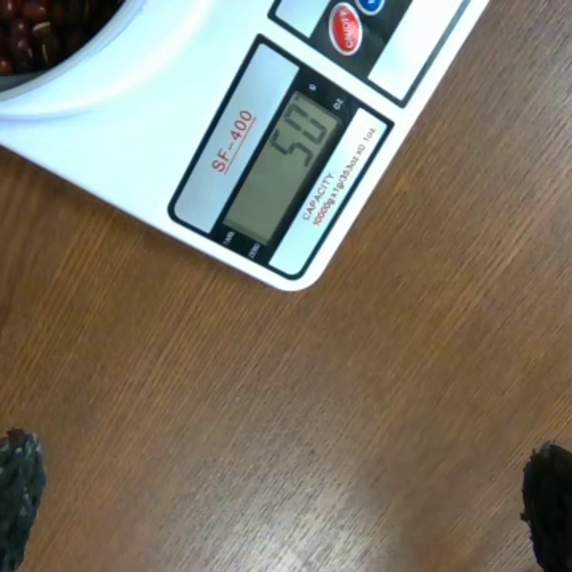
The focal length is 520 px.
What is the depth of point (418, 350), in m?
0.23
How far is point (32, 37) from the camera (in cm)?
15.4
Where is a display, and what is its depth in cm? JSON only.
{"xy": [309, 126], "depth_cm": 17.9}
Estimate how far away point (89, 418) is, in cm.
22.7
